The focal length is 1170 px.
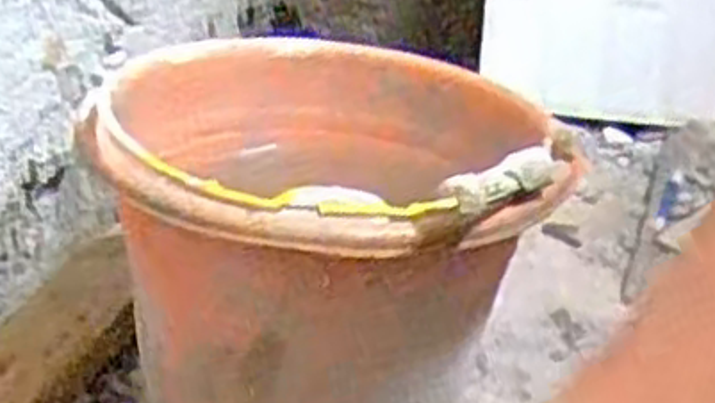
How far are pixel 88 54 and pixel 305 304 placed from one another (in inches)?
18.37

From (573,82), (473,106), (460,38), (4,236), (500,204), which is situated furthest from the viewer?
(460,38)

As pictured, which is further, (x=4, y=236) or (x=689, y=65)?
(x=689, y=65)

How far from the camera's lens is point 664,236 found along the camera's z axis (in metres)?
1.06

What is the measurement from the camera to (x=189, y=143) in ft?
2.44

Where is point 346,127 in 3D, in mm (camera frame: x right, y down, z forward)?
(-7, -50, 783)

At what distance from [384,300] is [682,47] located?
788mm

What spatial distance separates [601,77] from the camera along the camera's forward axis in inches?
48.83

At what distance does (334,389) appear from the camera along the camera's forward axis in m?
0.61

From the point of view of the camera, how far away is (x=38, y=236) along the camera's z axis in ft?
3.09

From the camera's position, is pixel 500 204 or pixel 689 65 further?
pixel 689 65

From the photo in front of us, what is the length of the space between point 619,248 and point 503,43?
0.31 m

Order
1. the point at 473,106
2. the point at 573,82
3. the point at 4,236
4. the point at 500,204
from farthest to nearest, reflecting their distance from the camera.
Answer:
1. the point at 573,82
2. the point at 4,236
3. the point at 473,106
4. the point at 500,204

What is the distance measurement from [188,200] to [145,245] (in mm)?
62

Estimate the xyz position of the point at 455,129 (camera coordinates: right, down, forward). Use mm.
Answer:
(66, -49, 786)

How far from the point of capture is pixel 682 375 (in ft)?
1.09

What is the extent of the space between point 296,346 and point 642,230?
56.1 cm

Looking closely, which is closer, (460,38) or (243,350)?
(243,350)

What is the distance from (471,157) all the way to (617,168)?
16.66 inches

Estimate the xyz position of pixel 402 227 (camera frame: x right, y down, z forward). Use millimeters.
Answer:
(20, 12, 525)

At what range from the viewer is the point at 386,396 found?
0.63m

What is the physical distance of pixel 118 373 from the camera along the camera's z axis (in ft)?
2.47

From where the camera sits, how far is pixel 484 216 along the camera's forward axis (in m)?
0.54
